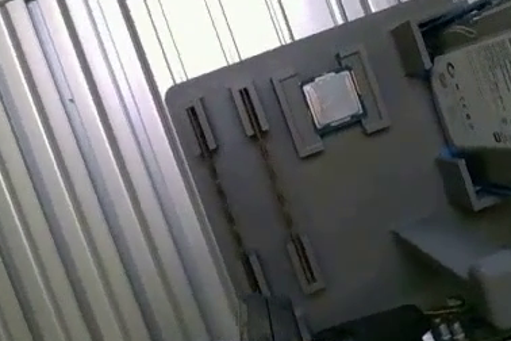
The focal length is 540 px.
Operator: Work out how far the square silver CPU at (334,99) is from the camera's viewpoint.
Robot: 35.1 centimetres
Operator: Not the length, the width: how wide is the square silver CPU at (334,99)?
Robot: 3.2 centimetres
